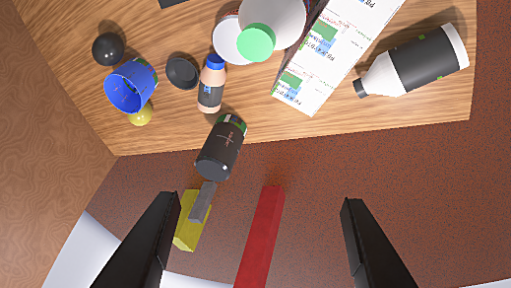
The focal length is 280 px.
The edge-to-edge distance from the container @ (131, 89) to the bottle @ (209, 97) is 4 inches.
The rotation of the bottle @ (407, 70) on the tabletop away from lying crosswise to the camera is 40 degrees.
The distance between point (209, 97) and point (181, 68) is 3 inches.
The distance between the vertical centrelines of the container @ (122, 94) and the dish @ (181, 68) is 4 inches.
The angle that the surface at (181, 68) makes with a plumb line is 90 degrees.
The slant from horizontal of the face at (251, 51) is 0 degrees.
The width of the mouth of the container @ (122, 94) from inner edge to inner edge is 3 inches.
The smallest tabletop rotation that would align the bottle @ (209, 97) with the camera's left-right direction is 77 degrees.
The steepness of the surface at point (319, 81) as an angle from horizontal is 0 degrees.
